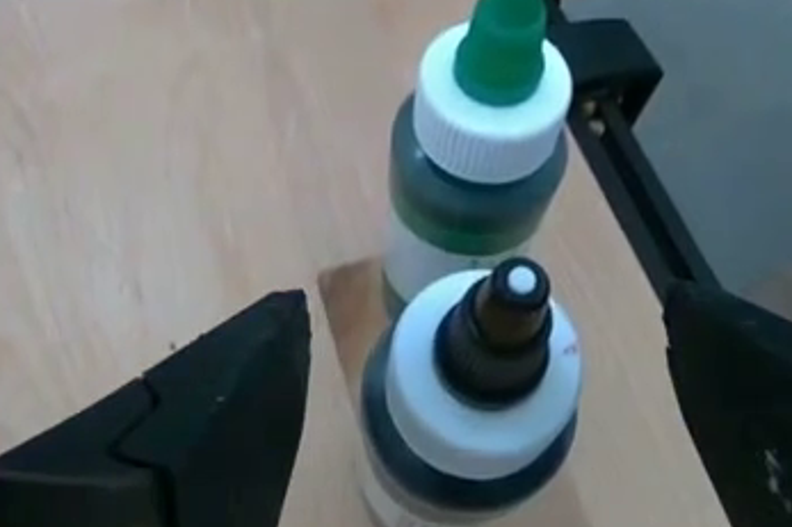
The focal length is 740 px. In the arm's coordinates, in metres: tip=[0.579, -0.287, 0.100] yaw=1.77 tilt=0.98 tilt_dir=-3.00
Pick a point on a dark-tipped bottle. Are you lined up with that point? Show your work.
Dark-tipped bottle: pixel (473, 407)
Going straight down, the gripper lands at: (482, 302)
Error right in the picture ~ 0.000 m
Error up in the picture ~ -0.012 m
Picture right, in the arm's axes = (cos(yaw), sin(yaw)) = (cos(1.77), sin(1.77)) = (-0.198, 0.980)
Picture up, in the arm's axes = (-sin(yaw), cos(yaw)) = (-0.980, -0.198)
Move = error right * picture right + error up * picture up = 0.000 * (-0.198, 0.980) + (-0.012) * (-0.980, -0.198) = (0.012, 0.002) m
Target = tip + move = (0.579, -0.287) + (0.012, 0.002) = (0.591, -0.285) m
Distance to move = sqrt(0.012**2 + 0.002**2) = 0.012 m
Lined up (within 0.02 m)? 0.012 < 0.02, so yes
